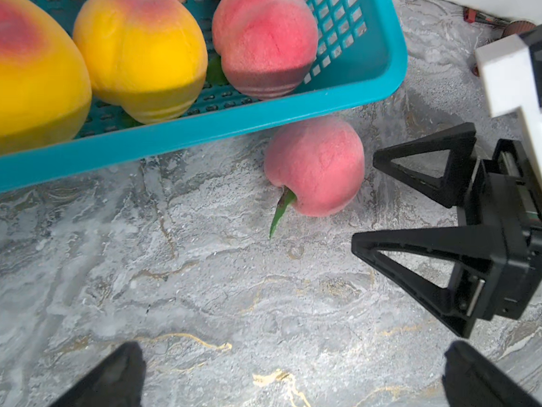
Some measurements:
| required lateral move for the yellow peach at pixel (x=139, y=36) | left |
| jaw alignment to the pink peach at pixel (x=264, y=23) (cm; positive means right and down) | -2.1, -8.1 |
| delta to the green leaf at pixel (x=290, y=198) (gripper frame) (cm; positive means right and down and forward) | -0.5, 3.1, 14.8 |
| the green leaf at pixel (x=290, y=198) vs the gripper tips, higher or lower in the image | higher |
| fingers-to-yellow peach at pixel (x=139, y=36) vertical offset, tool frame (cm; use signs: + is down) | -7.6 |
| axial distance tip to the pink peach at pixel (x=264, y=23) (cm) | 16.7 |
